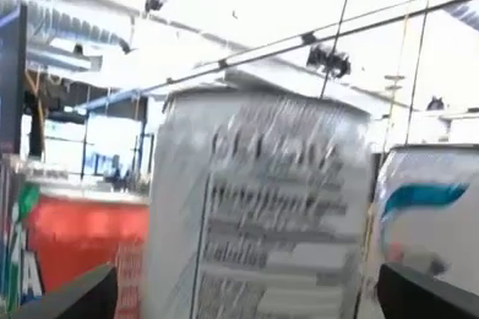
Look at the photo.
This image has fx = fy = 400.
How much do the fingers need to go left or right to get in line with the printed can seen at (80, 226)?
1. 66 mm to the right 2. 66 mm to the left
2. 66 mm to the left

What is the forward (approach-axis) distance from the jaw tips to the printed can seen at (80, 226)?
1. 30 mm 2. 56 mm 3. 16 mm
2. 56 mm

